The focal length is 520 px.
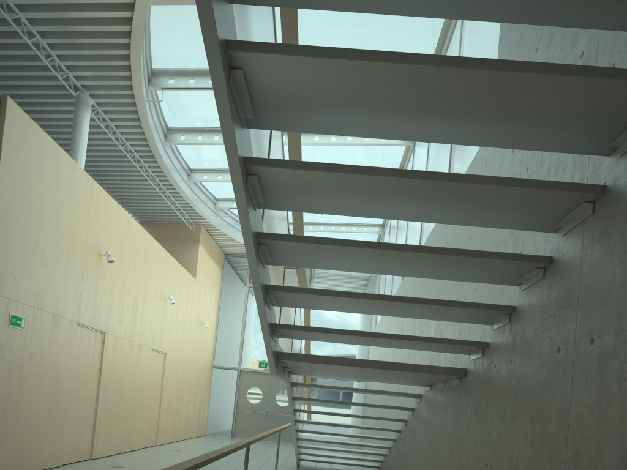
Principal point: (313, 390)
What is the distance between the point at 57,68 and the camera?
663 cm

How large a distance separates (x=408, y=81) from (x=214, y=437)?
14.4 m

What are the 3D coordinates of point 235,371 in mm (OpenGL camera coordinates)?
(-2410, 601, -16059)

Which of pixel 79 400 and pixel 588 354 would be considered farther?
pixel 79 400

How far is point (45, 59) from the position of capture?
634 cm

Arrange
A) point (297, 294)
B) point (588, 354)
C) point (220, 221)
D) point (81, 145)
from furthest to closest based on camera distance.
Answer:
point (220, 221)
point (81, 145)
point (297, 294)
point (588, 354)

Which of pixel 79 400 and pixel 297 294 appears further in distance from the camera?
pixel 79 400

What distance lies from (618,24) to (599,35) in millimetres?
868

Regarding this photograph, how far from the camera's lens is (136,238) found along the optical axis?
9.18 metres

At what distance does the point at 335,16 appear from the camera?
6.44 metres

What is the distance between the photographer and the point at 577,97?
180cm

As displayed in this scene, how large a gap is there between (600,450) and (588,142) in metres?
1.22

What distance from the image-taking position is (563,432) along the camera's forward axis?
2333mm

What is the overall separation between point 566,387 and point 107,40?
675cm

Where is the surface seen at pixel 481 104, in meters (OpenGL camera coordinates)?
(0.61, 1.04, -1.89)

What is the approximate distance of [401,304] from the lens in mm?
3194

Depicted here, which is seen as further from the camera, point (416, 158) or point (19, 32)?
point (416, 158)

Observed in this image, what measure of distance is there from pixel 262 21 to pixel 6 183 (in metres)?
4.37

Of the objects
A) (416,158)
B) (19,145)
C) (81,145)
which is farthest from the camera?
(416,158)

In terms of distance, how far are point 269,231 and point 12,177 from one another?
159 inches

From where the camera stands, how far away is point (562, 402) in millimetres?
2373

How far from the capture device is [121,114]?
7.94 m

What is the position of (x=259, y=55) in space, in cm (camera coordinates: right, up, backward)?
(-18, 112, -173)
